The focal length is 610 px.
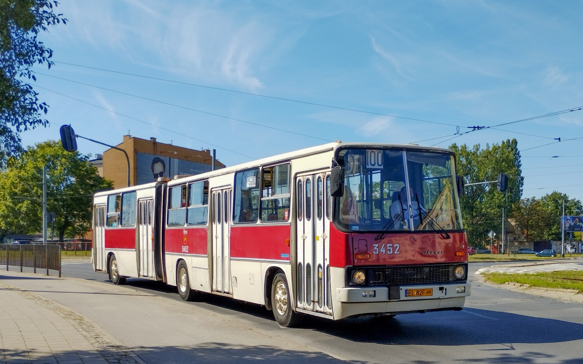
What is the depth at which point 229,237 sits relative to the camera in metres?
13.2

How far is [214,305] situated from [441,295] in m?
6.73

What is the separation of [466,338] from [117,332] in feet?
18.3

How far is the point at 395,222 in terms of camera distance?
9.54 metres

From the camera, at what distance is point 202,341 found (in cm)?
908

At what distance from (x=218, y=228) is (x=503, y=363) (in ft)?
25.1

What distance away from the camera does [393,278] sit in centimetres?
934

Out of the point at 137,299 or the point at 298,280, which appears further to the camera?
the point at 137,299

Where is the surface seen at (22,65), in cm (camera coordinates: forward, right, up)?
(923, -408, 177)

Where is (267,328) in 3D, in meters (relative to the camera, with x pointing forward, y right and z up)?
(10.77, -0.43, -2.60)

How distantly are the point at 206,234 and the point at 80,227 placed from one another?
206ft

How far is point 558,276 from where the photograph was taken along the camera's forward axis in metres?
23.4

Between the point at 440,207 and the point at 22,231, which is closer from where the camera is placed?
the point at 440,207

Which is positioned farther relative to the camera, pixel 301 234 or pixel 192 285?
pixel 192 285

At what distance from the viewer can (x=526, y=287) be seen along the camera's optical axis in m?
19.8

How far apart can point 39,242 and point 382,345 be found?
63.8 metres

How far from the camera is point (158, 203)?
58.2 feet

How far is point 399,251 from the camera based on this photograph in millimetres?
9375

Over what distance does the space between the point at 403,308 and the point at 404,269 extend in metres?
0.59

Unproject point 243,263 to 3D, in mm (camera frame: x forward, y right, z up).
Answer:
(12461, -988, -1668)

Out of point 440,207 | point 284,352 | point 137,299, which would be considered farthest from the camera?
point 137,299

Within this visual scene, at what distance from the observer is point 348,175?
955 centimetres

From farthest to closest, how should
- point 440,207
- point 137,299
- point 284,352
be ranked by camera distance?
1. point 137,299
2. point 440,207
3. point 284,352
